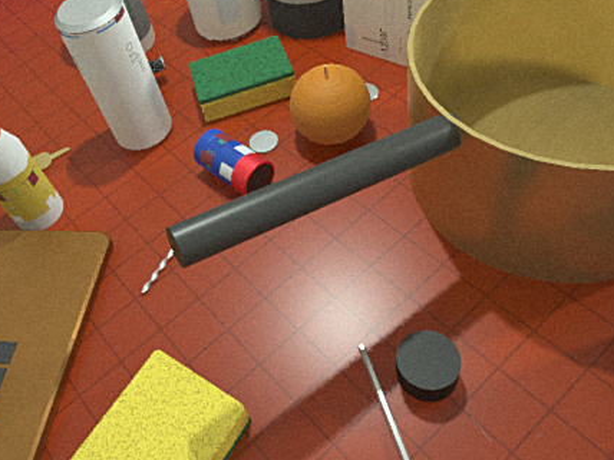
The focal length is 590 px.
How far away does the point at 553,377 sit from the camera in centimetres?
36.5

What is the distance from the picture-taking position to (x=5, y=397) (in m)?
0.38

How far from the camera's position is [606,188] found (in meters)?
0.32

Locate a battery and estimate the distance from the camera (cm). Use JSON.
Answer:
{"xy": [233, 162], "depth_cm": 44.8}

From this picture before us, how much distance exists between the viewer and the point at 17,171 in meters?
0.42

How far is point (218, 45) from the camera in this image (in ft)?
1.92

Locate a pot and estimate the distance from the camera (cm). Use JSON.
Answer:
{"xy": [567, 93], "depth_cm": 48.6}

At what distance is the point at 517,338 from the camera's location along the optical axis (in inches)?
14.99
